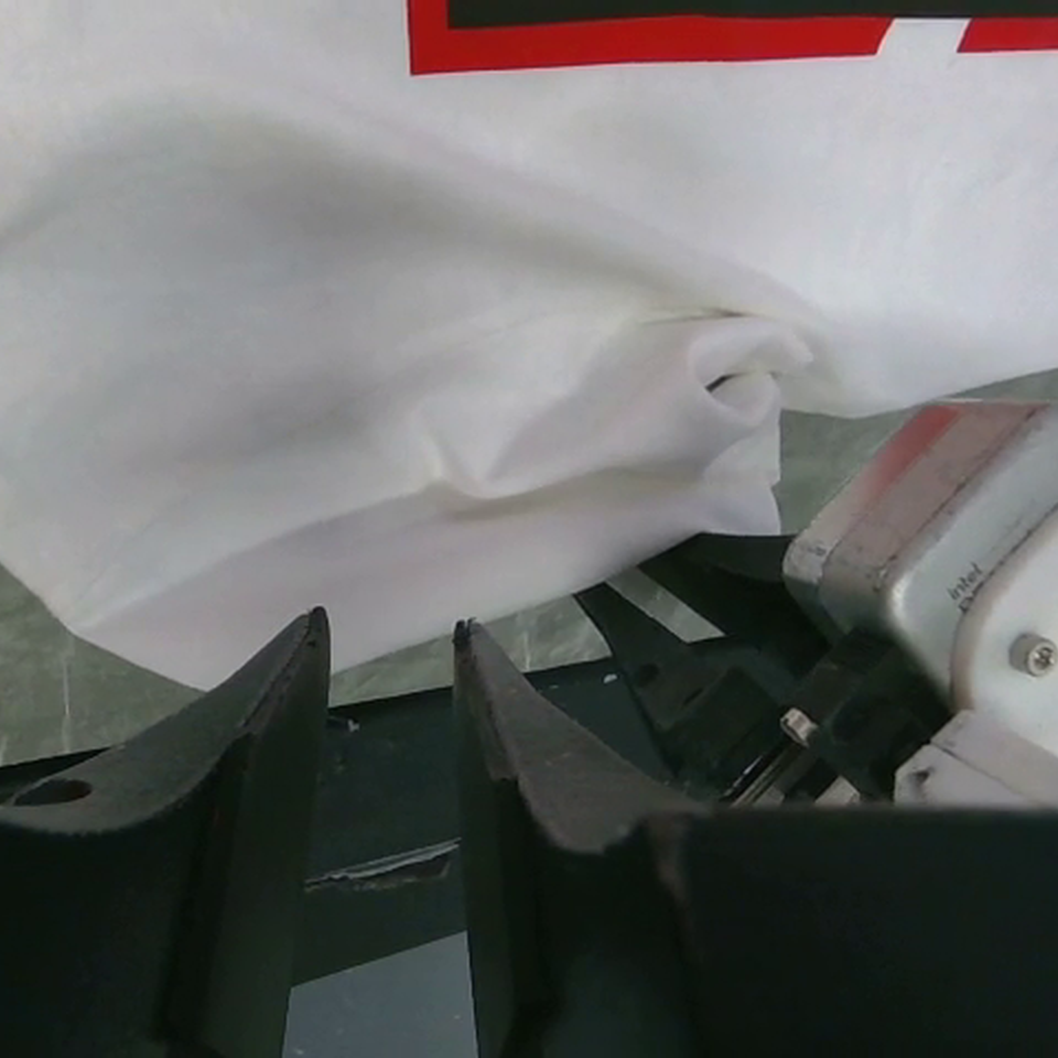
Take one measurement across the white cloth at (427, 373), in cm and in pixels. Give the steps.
Real size ≈ 15.8 cm
Edge pixels: (427, 78), (427, 635)
Apparent size = 635 − 78 = 557 px
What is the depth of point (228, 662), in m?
0.254
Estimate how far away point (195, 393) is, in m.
0.216
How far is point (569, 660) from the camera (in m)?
0.316
